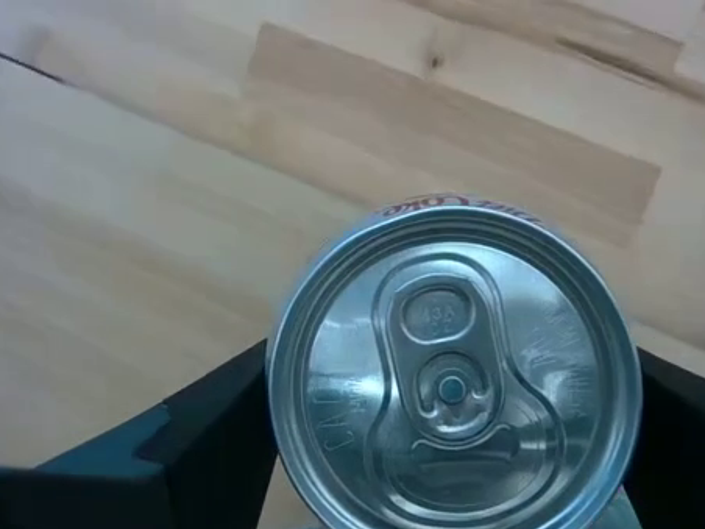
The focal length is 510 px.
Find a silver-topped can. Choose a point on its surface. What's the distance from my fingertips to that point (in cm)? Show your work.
Where the fingertips would meet: pixel (449, 367), depth ~ 10.9 cm
Silver-topped can: pixel (456, 375), depth ~ 8.9 cm
Ahead = object depth - fingertip depth = 8.9 - 10.9 = -2.0 cm
Right of the fingertips ~ -0.1 cm
Down from the fingertips ~ -0.2 cm
Distance = sqrt(ahead**2 + right**2 + down**2) = sqrt((-2.0)**2 + (-0.1)**2 + (-0.2)**2) = 2.0 cm
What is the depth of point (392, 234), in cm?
8.8
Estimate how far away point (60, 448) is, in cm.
24.1
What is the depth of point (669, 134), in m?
0.251
